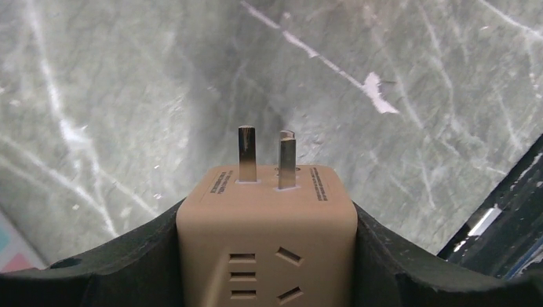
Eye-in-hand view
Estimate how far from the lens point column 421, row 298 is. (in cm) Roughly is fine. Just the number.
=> 6
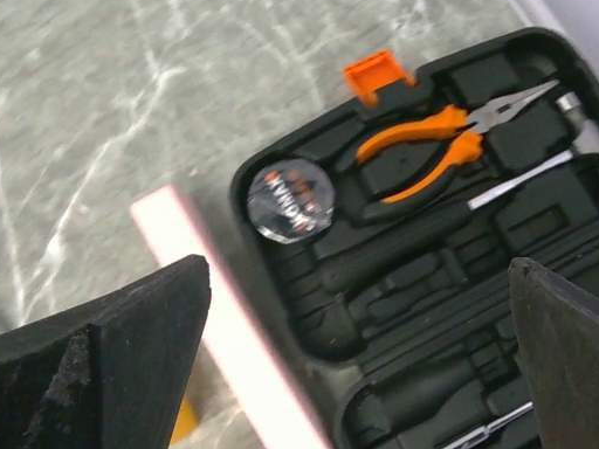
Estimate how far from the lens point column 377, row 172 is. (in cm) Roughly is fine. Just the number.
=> 32
